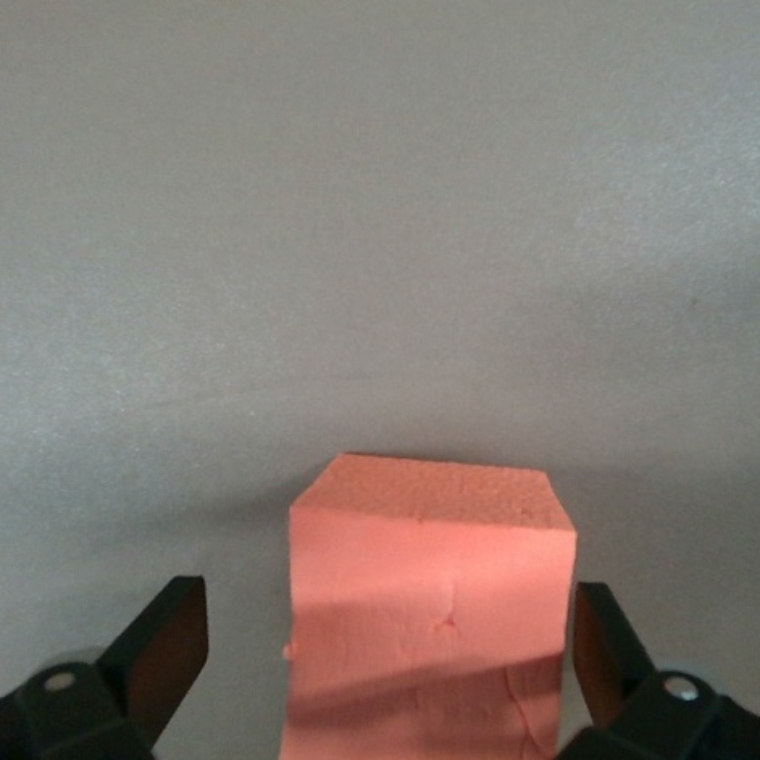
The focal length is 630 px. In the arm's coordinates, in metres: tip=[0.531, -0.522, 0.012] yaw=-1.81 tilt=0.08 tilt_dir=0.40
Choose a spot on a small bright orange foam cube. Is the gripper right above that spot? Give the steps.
Small bright orange foam cube: at (431, 609)
Spot straight below the gripper: (391, 617)
Error right in the image ≈ 0.012 m
Error up in the image ≈ 0.015 m
Image right, in the arm's axes = (cos(yaw), sin(yaw)) = (cos(-1.81), sin(-1.81)) = (-0.237, -0.972)
Image up, in the arm's axes = (-sin(yaw), cos(yaw)) = (0.972, -0.237)
Move = error right * image right + error up * image up = 0.012 * (-0.237, -0.972) + 0.015 * (0.972, -0.237) = (0.012, -0.015) m
New position = tip + move = (0.531, -0.522) + (0.012, -0.015) = (0.543, -0.537) m
Distance to move = sqrt(0.012^2 + (-0.015)^2) = 0.019 m
Lined up (within 0.02 m)? 0.019 < 0.02, so yes
